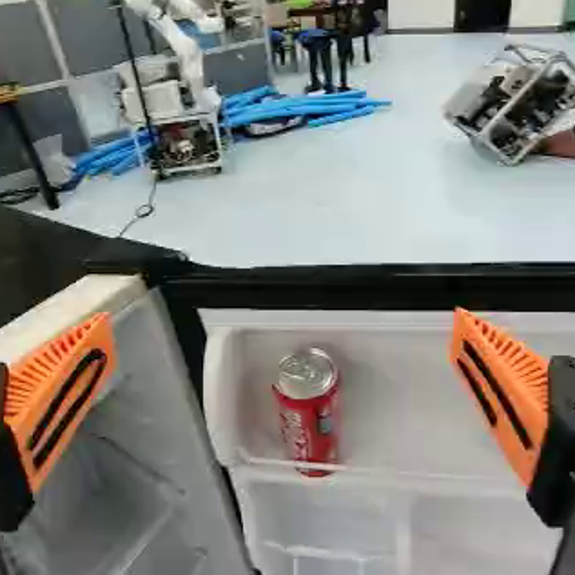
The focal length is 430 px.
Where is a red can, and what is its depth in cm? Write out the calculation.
Location: (305, 416)
Endpoints: (301, 462), (307, 348)
Size in pixels = √((307 − 301)² + (462 − 348)²) = 114 px
Physical size ≈ 9.8 cm
Depth = focal length × physical size / size in pixels = 430 × 9.8 / 114 = 37.0 cm
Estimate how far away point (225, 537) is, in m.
0.595
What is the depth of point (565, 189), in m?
2.080
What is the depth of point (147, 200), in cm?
263.7
